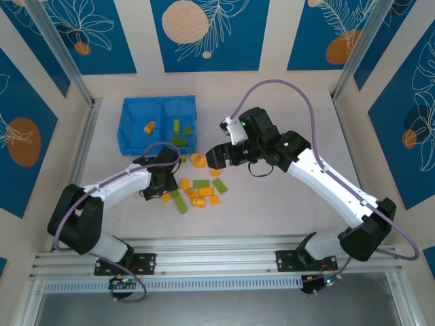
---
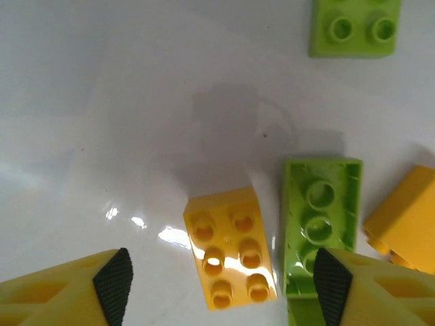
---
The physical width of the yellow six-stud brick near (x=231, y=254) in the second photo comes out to 31 mm.
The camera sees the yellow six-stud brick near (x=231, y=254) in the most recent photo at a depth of 113 mm.
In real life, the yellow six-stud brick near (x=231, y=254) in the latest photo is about 50 mm long.
